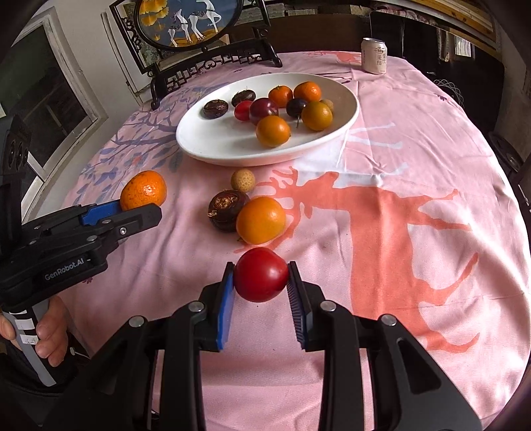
Q1. If a function returns true when its first argument is farther from the camera, does `check(the red tomato near (261, 271), the dark cherry-like fruit near (262, 106))` return true?
(a) no (b) yes
A1. (a) no

Q2. Assuming they are the same real size, which would fill less of this camera's frame, the red tomato near (261, 271) or the dark cherry-like fruit near (262, 106)?
(a) the red tomato (b) the dark cherry-like fruit
A2. (b) the dark cherry-like fruit

